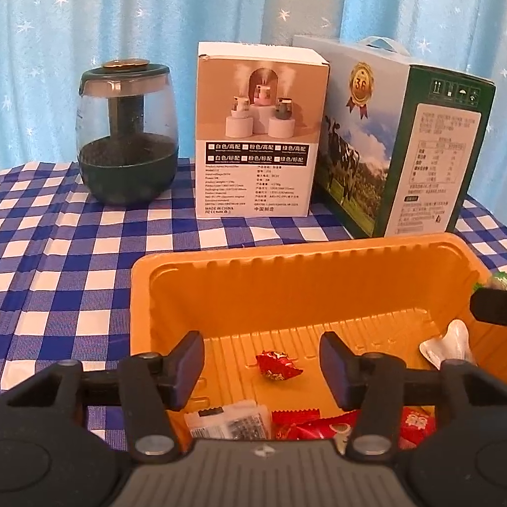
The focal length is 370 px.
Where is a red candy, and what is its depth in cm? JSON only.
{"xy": [279, 365], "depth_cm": 25.0}
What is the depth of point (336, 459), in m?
0.056
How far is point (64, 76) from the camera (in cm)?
59.7
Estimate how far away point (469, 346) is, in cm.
26.9
